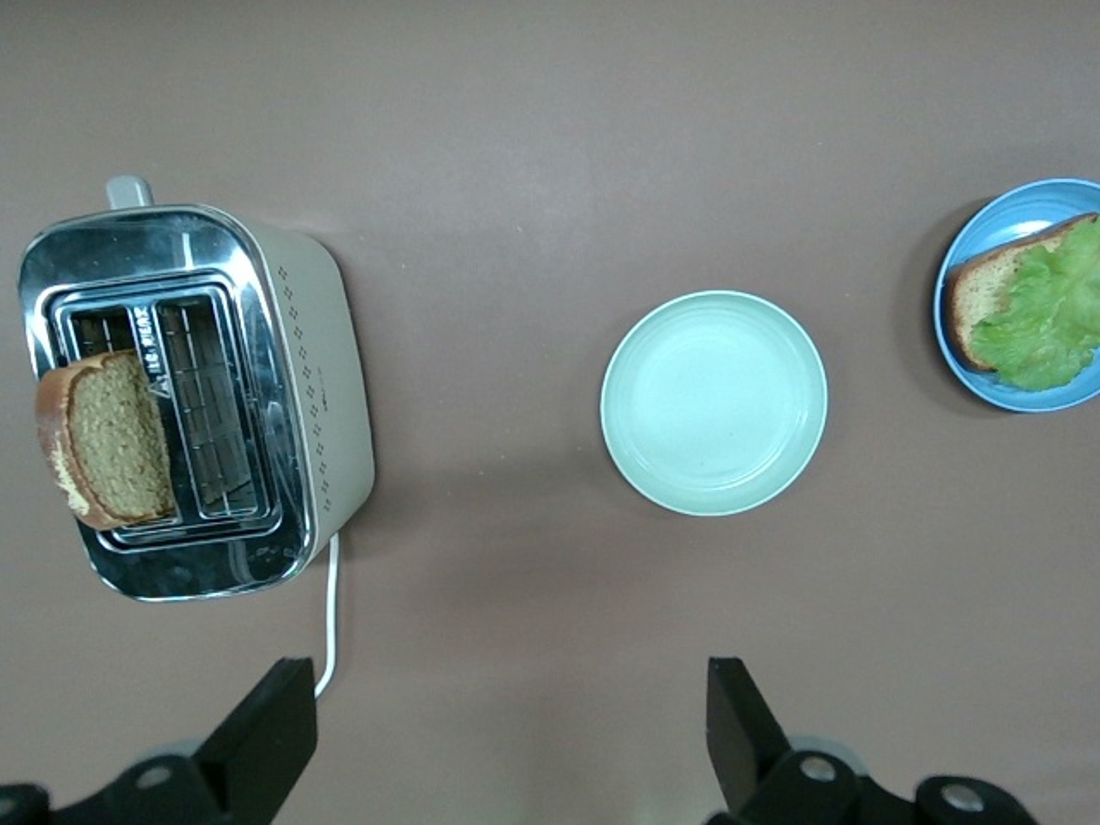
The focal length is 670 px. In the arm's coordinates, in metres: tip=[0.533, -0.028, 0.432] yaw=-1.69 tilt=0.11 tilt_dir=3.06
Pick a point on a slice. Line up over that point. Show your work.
Slice: pixel (100, 433)
Spot straight below the gripper: (542, 394)
Offset right in the picture ≈ -0.257 m
Offset up in the picture ≈ 0.015 m, ignoring height (the point only appears below the landing spot because of the viewpoint)
Picture right, in the arm's axes = (cos(yaw), sin(yaw)) = (cos(-1.69), sin(-1.69)) = (-0.119, -0.993)
Picture up, in the arm's axes = (-sin(yaw), cos(yaw)) = (0.993, -0.119)
Move = offset right × picture right + offset up × picture up = -0.257 × (-0.119, -0.993) + 0.015 × (0.993, -0.119) = (0.045, 0.253) m
Target = tip + move = (0.533, -0.028) + (0.045, 0.253) = (0.578, 0.225) m
Distance to move = √(0.045² + 0.253²) = 0.257 m
Lined up already (within 0.02 m)? 0.257 ≥ 0.02, so no
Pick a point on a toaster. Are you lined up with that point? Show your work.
Toaster: pixel (231, 305)
Spot straight below the gripper: (542, 394)
Offset right in the picture ≈ -0.185 m
Offset up in the picture ≈ 0.087 m
Picture right, in the arm's axes = (cos(yaw), sin(yaw)) = (cos(-1.69), sin(-1.69)) = (-0.119, -0.993)
Picture up, in the arm's axes = (-sin(yaw), cos(yaw)) = (0.993, -0.119)
Move = offset right × picture right + offset up × picture up = -0.185 × (-0.119, -0.993) + 0.087 × (0.993, -0.119) = (0.108, 0.173) m
Target = tip + move = (0.533, -0.028) + (0.108, 0.173) = (0.641, 0.145) m
Distance to move = √(0.108² + 0.173²) = 0.204 m
Lined up (within 0.02 m)? 0.204 ≥ 0.02, so no
